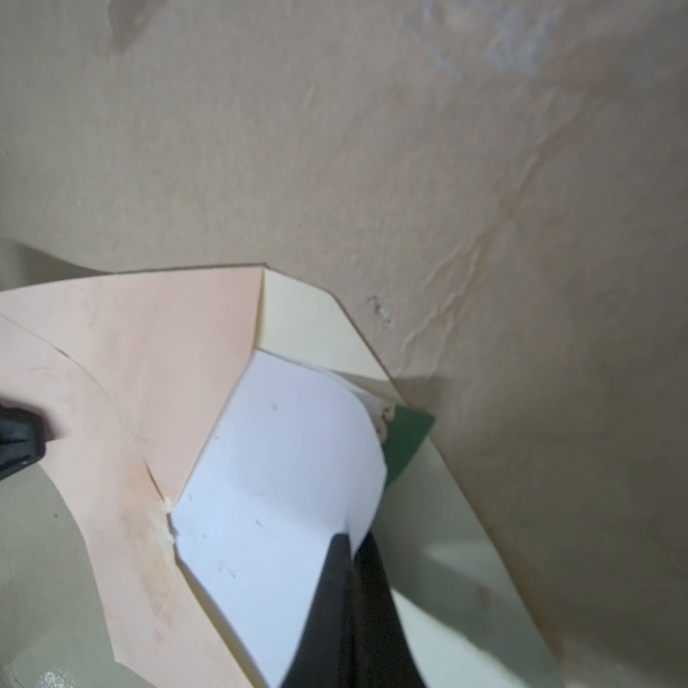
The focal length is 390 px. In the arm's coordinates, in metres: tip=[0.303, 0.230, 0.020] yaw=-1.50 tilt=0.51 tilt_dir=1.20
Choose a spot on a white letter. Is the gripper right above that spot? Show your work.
White letter: pixel (284, 476)
Spot straight below the gripper: (353, 551)
Offset right in the image ≈ -0.019 m
Offset up in the image ≈ 0.014 m
Image right, in the arm's axes = (cos(yaw), sin(yaw)) = (cos(-1.50), sin(-1.50)) = (0.071, -0.997)
Image up, in the arm's axes = (-sin(yaw), cos(yaw)) = (0.997, 0.071)
Move = offset right × image right + offset up × image up = -0.019 × (0.071, -0.997) + 0.014 × (0.997, 0.071) = (0.013, 0.020) m
Goal = tip + move = (0.303, 0.230) + (0.013, 0.020) = (0.316, 0.250) m
Length of the move = √(0.013² + 0.020²) = 0.024 m
Lined up (within 0.02 m)? 0.024 ≥ 0.02, so no
